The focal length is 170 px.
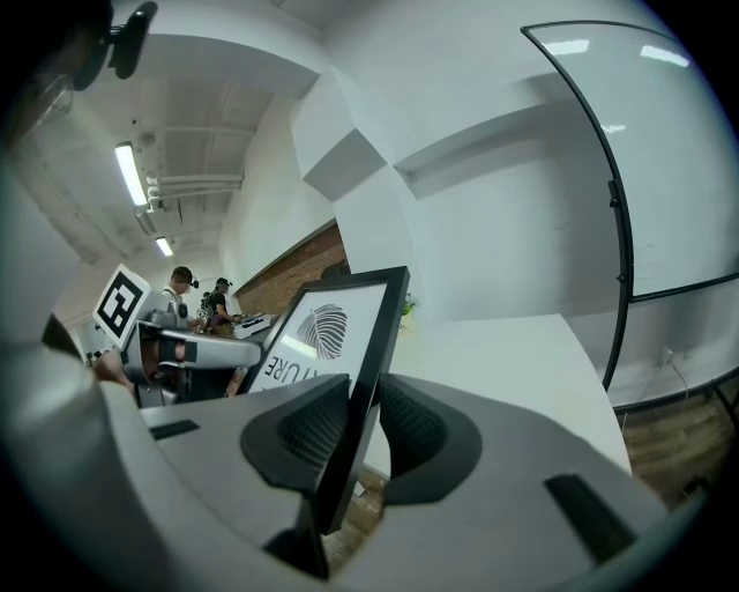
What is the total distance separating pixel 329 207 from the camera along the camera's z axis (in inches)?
41.62

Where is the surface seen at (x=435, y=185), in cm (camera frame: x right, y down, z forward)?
(31.7, -51.0, 72.6)

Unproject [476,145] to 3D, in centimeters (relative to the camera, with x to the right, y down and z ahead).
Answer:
(46.7, -64.3, 55.4)

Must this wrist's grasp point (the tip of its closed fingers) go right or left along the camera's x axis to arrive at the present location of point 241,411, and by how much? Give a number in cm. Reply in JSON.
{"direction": "left", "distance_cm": 4.2}

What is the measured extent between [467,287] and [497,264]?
175mm

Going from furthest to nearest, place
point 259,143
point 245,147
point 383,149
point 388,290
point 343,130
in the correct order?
1. point 245,147
2. point 259,143
3. point 383,149
4. point 343,130
5. point 388,290

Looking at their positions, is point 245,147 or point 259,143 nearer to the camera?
point 259,143

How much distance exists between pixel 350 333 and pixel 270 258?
6.777 feet

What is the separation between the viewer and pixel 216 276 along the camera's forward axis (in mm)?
4221

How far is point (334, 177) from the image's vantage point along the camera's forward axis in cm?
77.3

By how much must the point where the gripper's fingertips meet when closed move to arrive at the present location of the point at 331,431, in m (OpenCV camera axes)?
(-0.015, 0.028, -0.021)

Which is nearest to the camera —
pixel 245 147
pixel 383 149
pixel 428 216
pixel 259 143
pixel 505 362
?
pixel 505 362

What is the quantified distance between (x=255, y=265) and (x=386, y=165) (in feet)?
7.604

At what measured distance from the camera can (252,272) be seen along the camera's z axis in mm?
2425

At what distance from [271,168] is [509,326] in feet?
7.209

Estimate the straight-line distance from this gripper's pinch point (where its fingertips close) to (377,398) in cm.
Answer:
2.3

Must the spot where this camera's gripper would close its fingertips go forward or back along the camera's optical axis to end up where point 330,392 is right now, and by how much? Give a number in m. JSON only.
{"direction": "back", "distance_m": 0.020}

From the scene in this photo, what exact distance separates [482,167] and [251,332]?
2150 millimetres

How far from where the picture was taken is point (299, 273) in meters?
1.766

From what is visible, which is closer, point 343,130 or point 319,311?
point 319,311

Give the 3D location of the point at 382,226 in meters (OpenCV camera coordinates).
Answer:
(0.062, -0.303, 0.763)

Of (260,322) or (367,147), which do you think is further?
(260,322)

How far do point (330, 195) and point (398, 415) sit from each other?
40.65 inches

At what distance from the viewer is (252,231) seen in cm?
206.5

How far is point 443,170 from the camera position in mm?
679

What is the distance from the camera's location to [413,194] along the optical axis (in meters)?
0.797

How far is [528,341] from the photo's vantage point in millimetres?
393
